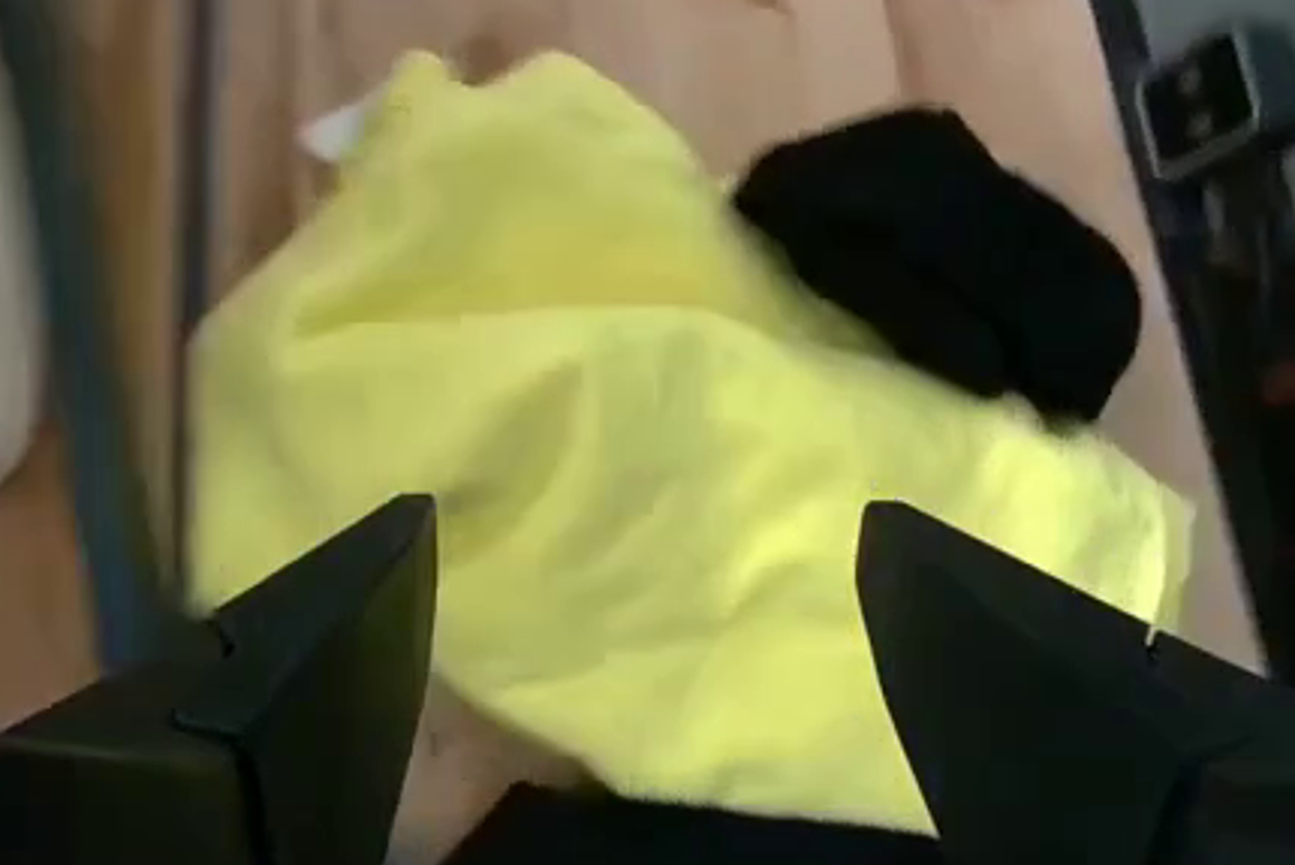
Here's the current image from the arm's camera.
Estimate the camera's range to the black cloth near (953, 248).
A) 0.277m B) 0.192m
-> A)
